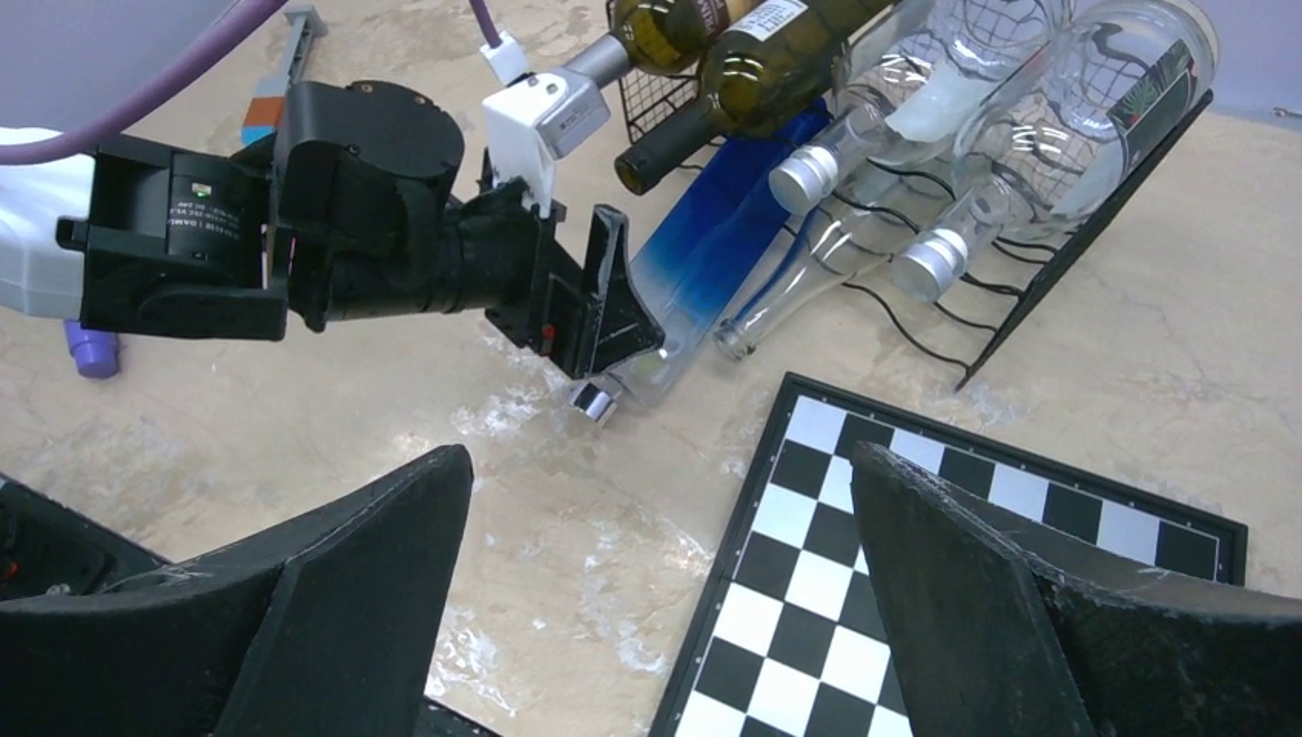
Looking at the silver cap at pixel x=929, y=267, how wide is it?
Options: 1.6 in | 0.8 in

1.6 in

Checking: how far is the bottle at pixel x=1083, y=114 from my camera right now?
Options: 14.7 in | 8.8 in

14.7 in

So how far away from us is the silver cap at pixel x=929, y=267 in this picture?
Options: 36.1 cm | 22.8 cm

36.1 cm

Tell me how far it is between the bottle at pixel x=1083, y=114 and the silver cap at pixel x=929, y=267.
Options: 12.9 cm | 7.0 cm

12.9 cm

